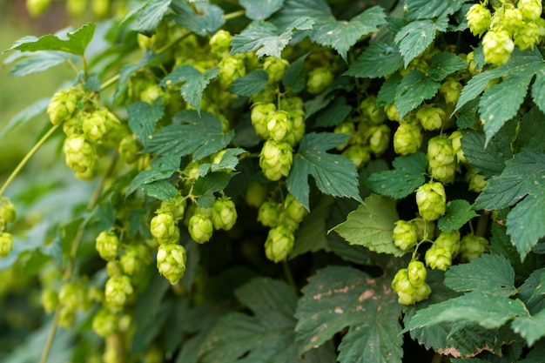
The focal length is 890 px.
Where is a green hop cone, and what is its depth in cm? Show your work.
Location: (441, 159)
Endpoints: (437, 136), (446, 183)
Apparent span = √((446 − 437)² + (183 − 136)²) = 48 px
Real span ≈ 3.9 cm
Distance from the camera = focal length × real span / apparent span = 890 × 3.9 / 48 = 72.3 cm
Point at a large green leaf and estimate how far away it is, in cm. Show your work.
Location: (198, 139)
Endpoints: (148, 143), (232, 131)
Apparent span = √((232 − 148)² + (143 − 131)²) = 85 px
Real span ≈ 7.4 cm
Distance from the camera = focal length × real span / apparent span = 890 × 7.4 / 85 = 77.5 cm
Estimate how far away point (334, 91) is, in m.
0.808
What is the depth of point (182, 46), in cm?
87.5
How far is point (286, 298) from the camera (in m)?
0.873
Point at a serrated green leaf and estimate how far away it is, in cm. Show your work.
Location: (469, 312)
Endpoints: (406, 324), (524, 306)
Apparent span = √((524 − 406)² + (324 − 306)²) = 119 px
Real span ≈ 8.4 cm
Distance from the camera = focal length × real span / apparent span = 890 × 8.4 / 119 = 62.8 cm
